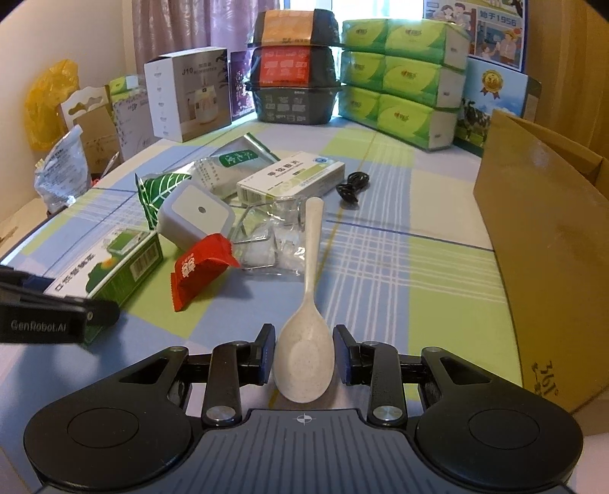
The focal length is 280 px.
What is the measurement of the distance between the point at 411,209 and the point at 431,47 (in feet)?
1.030

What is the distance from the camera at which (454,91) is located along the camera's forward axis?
397 mm

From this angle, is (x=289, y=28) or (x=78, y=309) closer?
(x=78, y=309)

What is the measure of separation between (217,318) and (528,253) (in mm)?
249

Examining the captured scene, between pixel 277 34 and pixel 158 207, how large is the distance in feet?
1.419

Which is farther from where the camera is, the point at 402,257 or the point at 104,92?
the point at 104,92

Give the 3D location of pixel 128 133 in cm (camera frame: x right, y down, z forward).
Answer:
(-73.0, -54.8, 95.0)

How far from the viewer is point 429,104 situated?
0.406 m

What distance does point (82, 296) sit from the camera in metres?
0.163

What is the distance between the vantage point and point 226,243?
0.719 feet

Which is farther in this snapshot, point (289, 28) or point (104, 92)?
point (104, 92)

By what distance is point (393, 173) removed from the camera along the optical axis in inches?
15.15

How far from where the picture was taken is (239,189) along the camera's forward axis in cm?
30.7

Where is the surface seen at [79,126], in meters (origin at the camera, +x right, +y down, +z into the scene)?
(-0.864, -0.533, 0.760)

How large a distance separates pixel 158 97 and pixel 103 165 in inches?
29.33

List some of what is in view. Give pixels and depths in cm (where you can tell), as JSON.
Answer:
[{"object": "cardboard box", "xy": [541, 243], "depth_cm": 15.8}, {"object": "speckled cream plastic spoon", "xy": [305, 350], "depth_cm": 13.5}, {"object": "crumpled clear plastic wrapper", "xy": [274, 236]}]

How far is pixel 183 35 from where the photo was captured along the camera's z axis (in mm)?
1149

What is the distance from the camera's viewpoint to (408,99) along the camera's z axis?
437 millimetres
